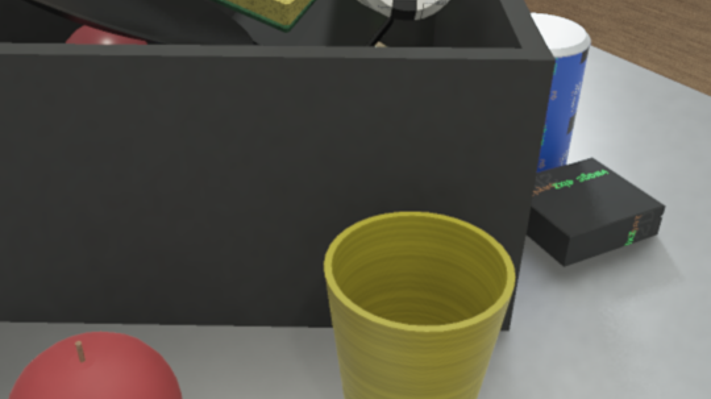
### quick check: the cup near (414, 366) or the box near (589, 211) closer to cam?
That would be the cup.

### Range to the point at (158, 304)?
17.5 in or so.

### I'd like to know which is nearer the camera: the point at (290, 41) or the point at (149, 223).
Looks like the point at (149, 223).

